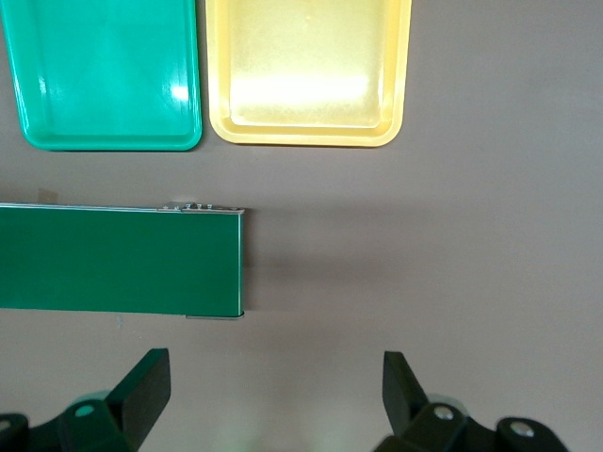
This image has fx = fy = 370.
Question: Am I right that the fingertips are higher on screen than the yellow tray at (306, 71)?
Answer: No.

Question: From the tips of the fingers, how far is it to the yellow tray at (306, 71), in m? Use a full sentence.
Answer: The yellow tray at (306, 71) lies roughly 0.446 m from the fingertips.

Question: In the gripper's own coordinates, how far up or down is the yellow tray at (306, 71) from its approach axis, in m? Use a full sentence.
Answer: The TCP, moving up or down in the gripper frame to center on the yellow tray at (306, 71), needs to go 0.238 m up.

